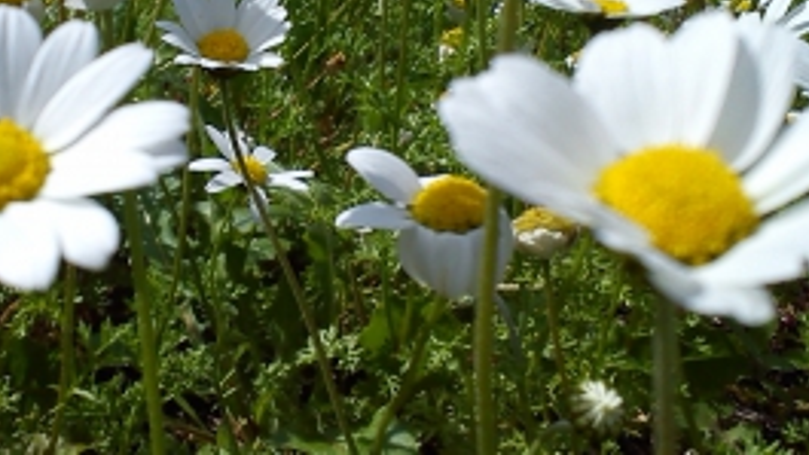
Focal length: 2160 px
Let me know the depth of the yellow pollen disc located at (682, 200). I'd estimate 16.5 centimetres.
Estimate depth: the daisy located at (685, 154). About 17.0 centimetres from the camera.
What's the physical length of the yellow pollen disc located at (682, 200)? Roughly 1.2 centimetres.
Based on this photo, what's the distance between the yellow pollen disc located at (682, 200) and the daisy located at (685, 154)? Roughly 0.6 centimetres in a straight line.
